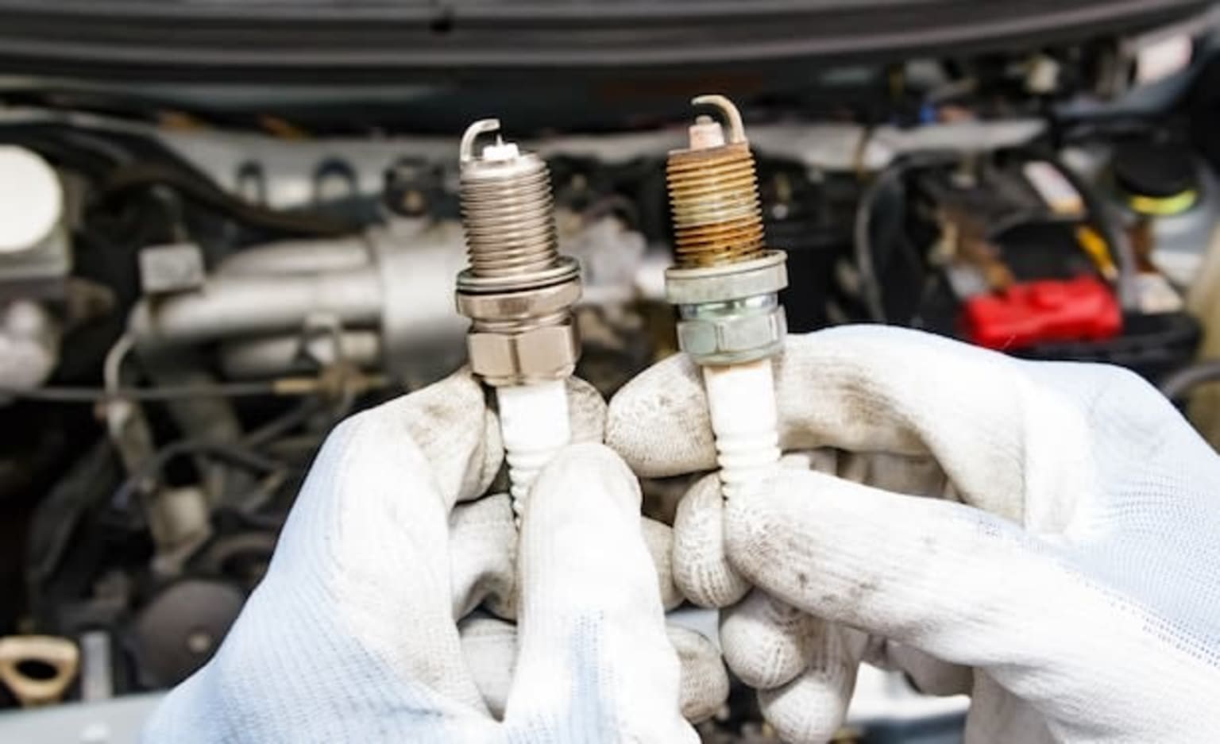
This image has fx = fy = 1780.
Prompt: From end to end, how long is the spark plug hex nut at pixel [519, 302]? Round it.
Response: ~2 cm

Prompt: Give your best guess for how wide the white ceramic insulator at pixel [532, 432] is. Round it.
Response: ~1 cm

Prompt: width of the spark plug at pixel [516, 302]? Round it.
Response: ~2 cm

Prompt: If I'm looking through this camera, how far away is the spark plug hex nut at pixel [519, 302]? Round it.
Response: ~27 cm

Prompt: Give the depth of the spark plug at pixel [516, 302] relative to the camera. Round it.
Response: ~27 cm

